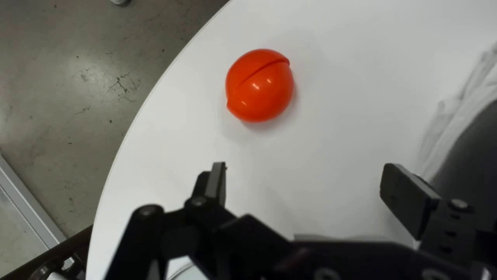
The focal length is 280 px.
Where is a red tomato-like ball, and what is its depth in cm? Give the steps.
Location: (259, 79)
Endpoints: (257, 49), (261, 121)
Span in pixels = sqrt((261 - 257)^2 + (121 - 49)^2) = 72 px
Actual span ≈ 5.7 cm
Distance from the camera = focal length * actual span / span in pixels = 280 * 5.7 / 72 = 22.2 cm
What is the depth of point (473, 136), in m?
0.212
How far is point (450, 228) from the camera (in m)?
0.094
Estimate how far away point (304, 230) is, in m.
0.267
